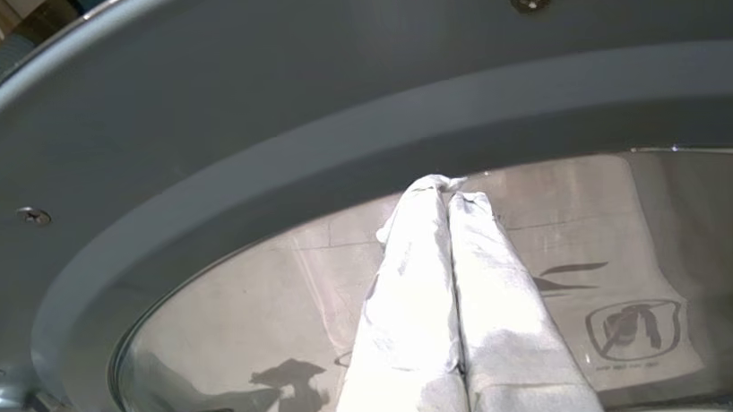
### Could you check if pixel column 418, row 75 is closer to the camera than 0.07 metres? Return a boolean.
false

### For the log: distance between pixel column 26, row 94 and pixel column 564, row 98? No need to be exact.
Straight line: 0.13 metres.

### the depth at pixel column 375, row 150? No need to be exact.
0.16 metres or so.

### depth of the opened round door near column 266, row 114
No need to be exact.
Somewhere near 0.15 metres.

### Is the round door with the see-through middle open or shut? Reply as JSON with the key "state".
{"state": "open"}

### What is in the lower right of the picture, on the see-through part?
A shield-shaped symbol

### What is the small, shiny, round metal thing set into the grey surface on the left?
It is the head of a screw.

